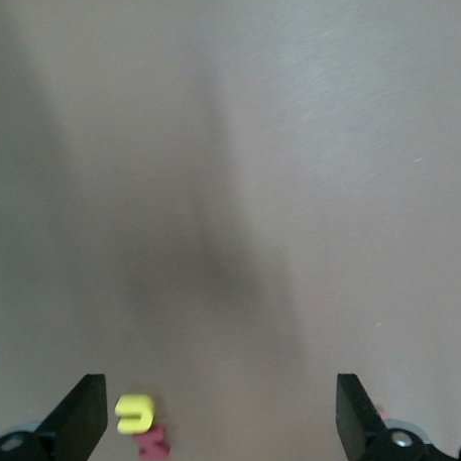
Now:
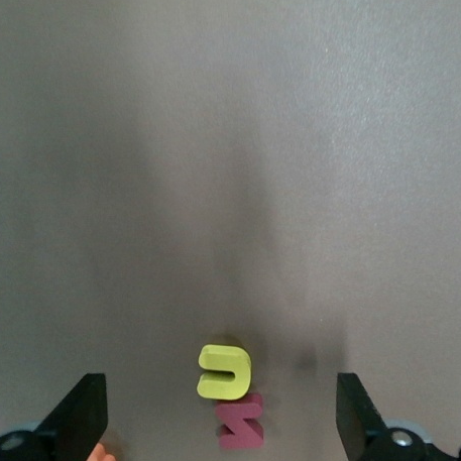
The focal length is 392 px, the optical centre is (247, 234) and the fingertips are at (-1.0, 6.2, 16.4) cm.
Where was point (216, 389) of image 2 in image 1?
[129, 427]
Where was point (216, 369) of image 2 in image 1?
[128, 414]
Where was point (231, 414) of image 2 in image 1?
[143, 441]
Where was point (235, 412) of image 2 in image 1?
[146, 439]
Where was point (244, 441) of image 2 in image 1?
[155, 457]
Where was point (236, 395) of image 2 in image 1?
[144, 429]
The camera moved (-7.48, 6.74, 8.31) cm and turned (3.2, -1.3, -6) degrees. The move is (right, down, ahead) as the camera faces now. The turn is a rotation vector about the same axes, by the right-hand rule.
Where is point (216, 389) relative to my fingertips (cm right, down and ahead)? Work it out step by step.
In image 1: (129, 427)
Lens distortion: small
Without the rotation = (129, 427) rotated by (-3.2, 1.3, 6) degrees = (114, 440)
Shift in x = 114 - 216 = -102 px
Pixels from centre = 114 - 247 = -133 px
Depth = (focal length × move right - pixels from centre × move ahead) / shift = (392 × (-7.48) - (-133) × 8.31) / (-102) = (-2932.16 - (-1105.23)) / (-102) = -1826.93 / (-102) = 17.9 cm
Right of the camera = (x - centre x) × depth / focal length = (216 - 247) × 17.9 / 392 = -1.4 cm
Down from the camera = (y - centre y) × depth / focal length = (389 - 234) × 17.9 / 392 = 7.1 cm
From the fingertips = (right, down, depth) - fingertips = (-1.4, 7.1, 17.9) - (-1.0, 6.2, 16.4) = (-0.4, 0.9, 1.5) cm
Would the fingertips close on that exact spot? maybe
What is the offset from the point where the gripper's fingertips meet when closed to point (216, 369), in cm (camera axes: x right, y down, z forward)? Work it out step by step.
In image 1: (128, 414)
Lens distortion: small
Without the rotation = (128, 414) rotated by (-3.2, 1.3, 6) degrees = (115, 426)
Shift in x = 115 - 216 = -101 px
Pixels from centre = 115 - 247 = -132 px
Depth = (focal length × move right - pixels from centre × move ahead) / shift = (392 × (-7.48) - (-132) × 8.31) / (-101) = (-2932.16 - (-1096.92)) / (-101) = -1835.24 / (-101) = 18.2 cm
Right of the camera = (x - centre x) × depth / focal length = (216 - 247) × 18.2 / 392 = -1.4 cm
Down from the camera = (y - centre y) × depth / focal length = (369 - 234) × 18.2 / 392 = 6.3 cm
From the fingertips = (right, down, depth) - fingertips = (-1.4, 6.3, 18.2) - (-1.0, 6.2, 16.4) = (-0.4, 0.1, 1.8) cm
Would the fingertips close on that exact spot? no
